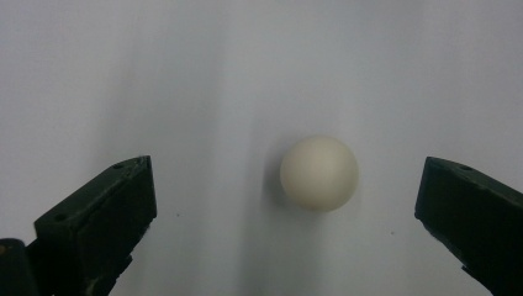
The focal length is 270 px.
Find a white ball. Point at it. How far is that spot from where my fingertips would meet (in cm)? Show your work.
Where the fingertips would meet: pixel (284, 165), depth ≈ 11.4 cm
White ball: pixel (318, 169), depth ≈ 12.7 cm
Ahead = object depth - fingertip depth = 12.7 - 11.4 = 1.3 cm
Right of the fingertips ≈ 1.7 cm
Down from the fingertips ≈ 0.3 cm
Distance = √(ahead² + right² + down²) = √(1.3² + 1.7² + 0.3²) = 2.2 cm
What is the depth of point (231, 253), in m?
0.161
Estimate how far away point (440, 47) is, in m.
0.171
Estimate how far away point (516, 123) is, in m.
0.161
